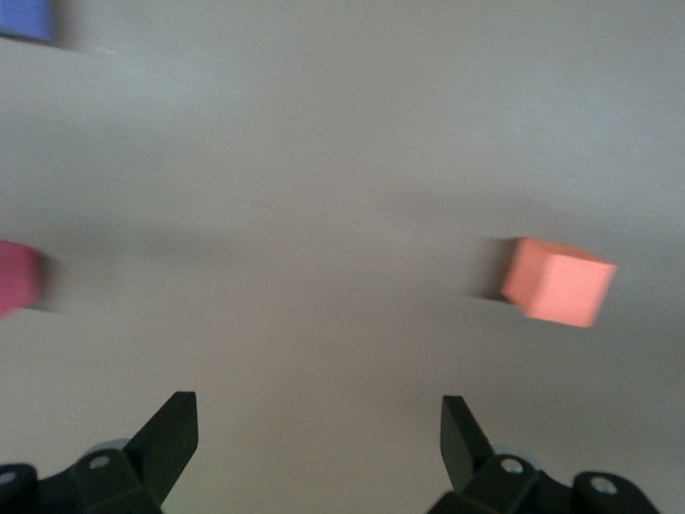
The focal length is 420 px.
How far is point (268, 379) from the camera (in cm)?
46.1
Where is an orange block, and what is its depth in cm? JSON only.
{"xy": [558, 283], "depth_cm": 36.5}
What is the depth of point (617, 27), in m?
0.358
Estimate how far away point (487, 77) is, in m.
0.370
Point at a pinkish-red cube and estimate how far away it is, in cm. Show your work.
Position in the image: (19, 261)
Opposite edges: (19, 244), (19, 307)
Size in pixels = 307 - 244 = 63 px
True size ~ 6.4 cm
Depth = focal length * true size / size in pixels = 420 * 6.4 / 63 = 42.7 cm
